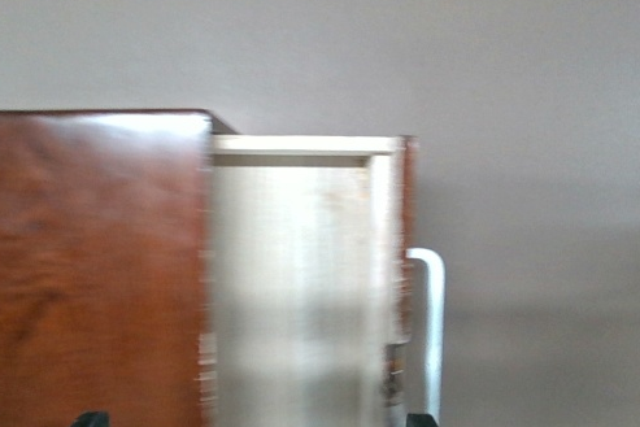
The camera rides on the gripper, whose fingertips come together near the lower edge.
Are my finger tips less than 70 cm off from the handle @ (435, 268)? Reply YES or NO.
YES
